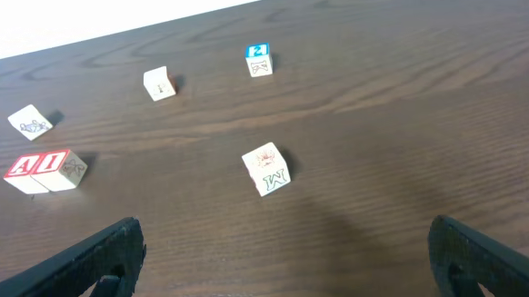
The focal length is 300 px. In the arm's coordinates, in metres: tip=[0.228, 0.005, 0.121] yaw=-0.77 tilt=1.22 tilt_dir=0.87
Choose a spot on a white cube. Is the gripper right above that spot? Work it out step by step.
White cube: at (59, 171)
Where the gripper would land: below the picture
Offset right in the picture ≈ -0.245 m
Offset up in the picture ≈ 0.134 m
Picture right, in the arm's axes = (cos(yaw), sin(yaw)) = (cos(-0.77), sin(-0.77)) = (0.718, -0.696)
Picture up, in the arm's axes = (-sin(yaw), cos(yaw)) = (0.696, 0.718)
Move = offset right × picture right + offset up × picture up = -0.245 × (0.718, -0.696) + 0.134 × (0.696, 0.718) = (-0.083, 0.267) m
Goal = tip + move = (0.228, 0.005) + (-0.083, 0.267) = (0.145, 0.272) m
Distance to move = √((-0.083)² + 0.267²) = 0.280 m
Lined up (within 0.02 m)? 0.280 ≥ 0.02, so no
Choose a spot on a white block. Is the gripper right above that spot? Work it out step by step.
White block: at (158, 84)
Where the gripper would land: below the picture
Offset right in the picture ≈ -0.181 m
Offset up in the picture ≈ 0.266 m
Picture right, in the arm's axes = (cos(yaw), sin(yaw)) = (cos(-0.77), sin(-0.77)) = (0.718, -0.696)
Picture up, in the arm's axes = (-sin(yaw), cos(yaw)) = (0.696, 0.718)
Move = offset right × picture right + offset up × picture up = -0.181 × (0.718, -0.696) + 0.266 × (0.696, 0.718) = (0.055, 0.317) m
Goal = tip + move = (0.228, 0.005) + (0.055, 0.317) = (0.283, 0.322) m
Distance to move = √(0.055² + 0.317²) = 0.322 m
Lined up (within 0.02 m)? 0.322 ≥ 0.02, so no
